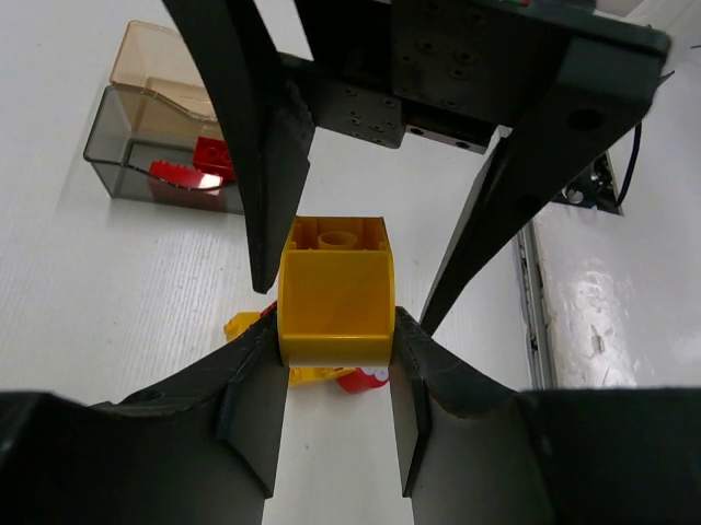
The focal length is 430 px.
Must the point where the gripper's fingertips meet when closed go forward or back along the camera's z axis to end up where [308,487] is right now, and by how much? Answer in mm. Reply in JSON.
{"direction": "forward", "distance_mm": 190}

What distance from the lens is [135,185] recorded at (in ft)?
1.20

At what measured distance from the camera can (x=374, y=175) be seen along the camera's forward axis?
18.52 inches

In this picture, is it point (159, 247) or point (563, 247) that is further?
point (563, 247)

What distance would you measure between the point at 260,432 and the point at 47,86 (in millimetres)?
467

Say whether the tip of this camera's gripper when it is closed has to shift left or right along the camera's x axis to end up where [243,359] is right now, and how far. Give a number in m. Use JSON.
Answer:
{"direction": "left", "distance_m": 0.019}

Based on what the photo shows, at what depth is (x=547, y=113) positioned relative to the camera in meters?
0.10

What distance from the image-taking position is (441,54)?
112 mm

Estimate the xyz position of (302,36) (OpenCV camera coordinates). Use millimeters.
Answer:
(-62, -285, 522)

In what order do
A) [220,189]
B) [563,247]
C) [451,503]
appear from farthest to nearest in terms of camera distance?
[563,247] > [220,189] > [451,503]

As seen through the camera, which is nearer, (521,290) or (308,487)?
(308,487)

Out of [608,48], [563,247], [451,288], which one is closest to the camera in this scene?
[608,48]

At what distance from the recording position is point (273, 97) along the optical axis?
0.13 metres

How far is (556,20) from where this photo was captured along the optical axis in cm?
9.1

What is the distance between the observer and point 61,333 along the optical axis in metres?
0.34

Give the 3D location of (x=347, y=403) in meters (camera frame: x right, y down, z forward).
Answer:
(-0.005, 0.117, 0.372)

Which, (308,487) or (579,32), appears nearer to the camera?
(579,32)

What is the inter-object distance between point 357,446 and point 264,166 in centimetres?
28.8

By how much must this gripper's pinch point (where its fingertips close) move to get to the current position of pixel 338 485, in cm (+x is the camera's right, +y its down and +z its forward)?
(-0.6, 15.9, 19.6)

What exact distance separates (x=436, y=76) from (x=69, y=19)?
1.649ft

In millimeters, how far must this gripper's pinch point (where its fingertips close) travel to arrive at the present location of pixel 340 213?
301

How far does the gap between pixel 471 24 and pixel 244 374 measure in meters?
0.09

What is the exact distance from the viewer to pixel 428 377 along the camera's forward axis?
0.276 ft

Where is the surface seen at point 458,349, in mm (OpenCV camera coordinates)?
(102, 79, 418)

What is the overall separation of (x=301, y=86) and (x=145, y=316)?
277mm

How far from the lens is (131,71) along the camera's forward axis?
0.40m

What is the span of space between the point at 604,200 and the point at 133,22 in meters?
0.56
